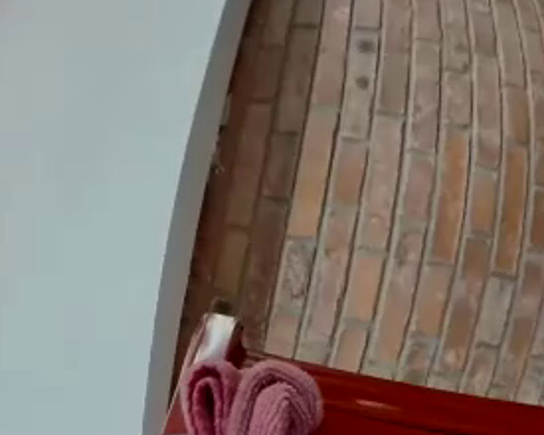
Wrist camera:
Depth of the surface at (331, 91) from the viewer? 55.1 centimetres
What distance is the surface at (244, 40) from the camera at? 59.9 centimetres
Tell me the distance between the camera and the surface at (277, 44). 58.7 centimetres
